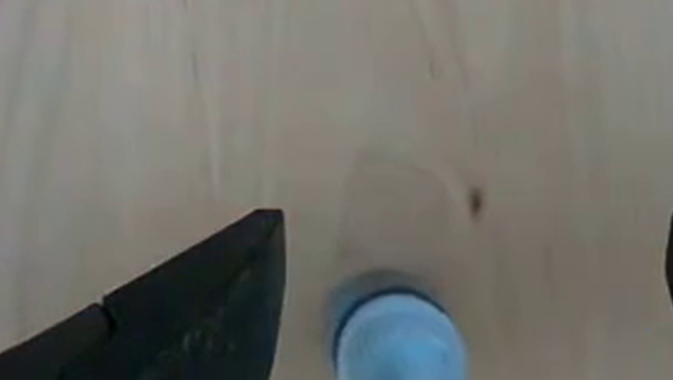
[request] depth from camera for pixel (426,246)
(Unit: millimetres)
[reply] 145 mm.
[request] i need the depth for pixel (431,95)
(Unit: millimetres)
[reply] 144 mm.
[request] Which of pixel (376,181) and the point @ (397,361) is at the front, depth-wise?
[reply] The point @ (397,361).
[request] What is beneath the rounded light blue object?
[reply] A pale wooden surface
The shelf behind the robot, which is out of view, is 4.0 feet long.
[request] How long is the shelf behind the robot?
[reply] 4.0 feet
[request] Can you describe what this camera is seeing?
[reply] The camera looks down at a pale wooden surface with visible grain and a small dark knot. A rounded light blue object is partly in view at the bottom, and dark gripper fingers show at the left and right edges.
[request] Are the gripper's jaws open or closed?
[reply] The jaws are open, with a wide gap between them.
